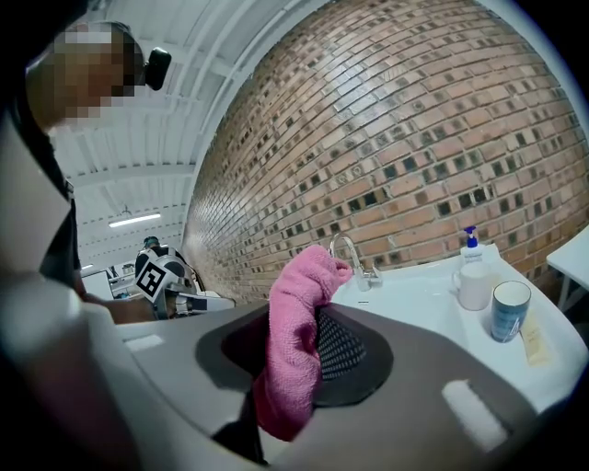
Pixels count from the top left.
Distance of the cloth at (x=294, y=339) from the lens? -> Approximately 7.9 cm.
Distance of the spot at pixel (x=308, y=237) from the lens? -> Approximately 70.4 cm.
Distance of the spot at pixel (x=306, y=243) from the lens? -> Approximately 72.4 cm.
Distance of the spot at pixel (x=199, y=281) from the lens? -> Approximately 308.0 cm.
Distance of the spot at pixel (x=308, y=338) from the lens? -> Approximately 8.5 cm.
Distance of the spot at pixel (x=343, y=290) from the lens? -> Approximately 56.6 cm.
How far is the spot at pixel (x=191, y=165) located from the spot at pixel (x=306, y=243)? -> Around 256.3 cm, point to point.
